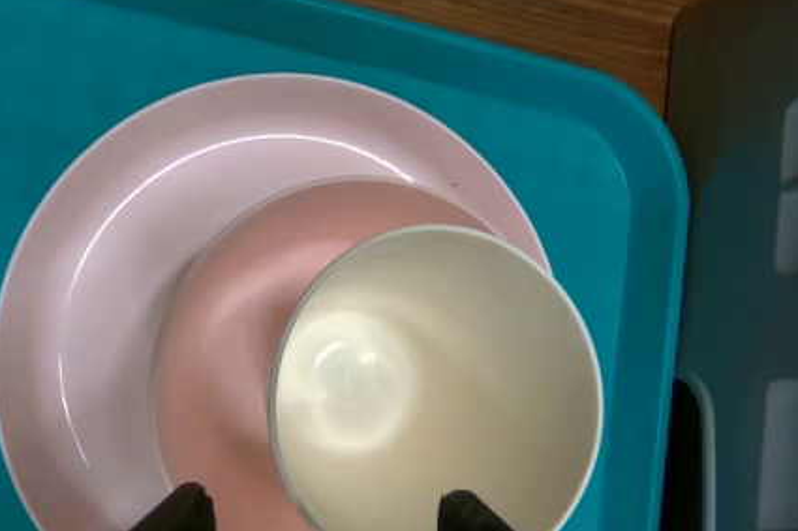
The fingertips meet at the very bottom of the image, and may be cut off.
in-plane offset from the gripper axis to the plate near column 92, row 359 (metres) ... left: 0.074, then down: 0.029
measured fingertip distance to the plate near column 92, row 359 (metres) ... 0.124
